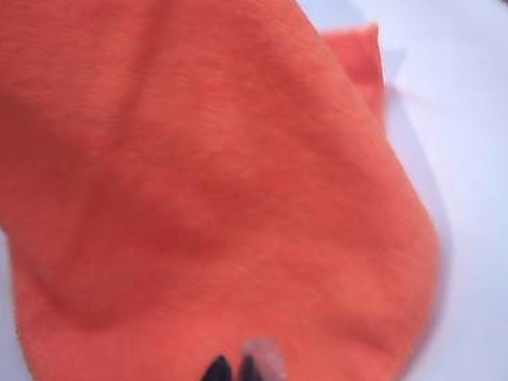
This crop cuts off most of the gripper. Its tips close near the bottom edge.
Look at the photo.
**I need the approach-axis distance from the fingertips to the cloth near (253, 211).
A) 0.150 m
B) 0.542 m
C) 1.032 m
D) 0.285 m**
A)

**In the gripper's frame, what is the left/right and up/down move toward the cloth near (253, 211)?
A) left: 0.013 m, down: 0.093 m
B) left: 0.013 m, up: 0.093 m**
A)

